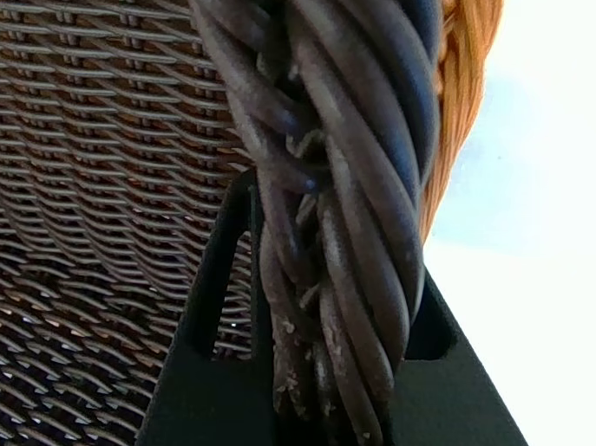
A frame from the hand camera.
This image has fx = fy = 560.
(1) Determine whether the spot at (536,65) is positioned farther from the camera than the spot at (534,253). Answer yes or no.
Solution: No.
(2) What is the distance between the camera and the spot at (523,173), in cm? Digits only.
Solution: 26.9
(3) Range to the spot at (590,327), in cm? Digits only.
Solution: 29.6
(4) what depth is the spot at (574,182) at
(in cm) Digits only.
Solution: 26.3
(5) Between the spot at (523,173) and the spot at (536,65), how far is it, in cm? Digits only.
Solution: 5.0
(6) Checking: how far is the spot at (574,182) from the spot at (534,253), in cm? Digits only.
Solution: 4.2
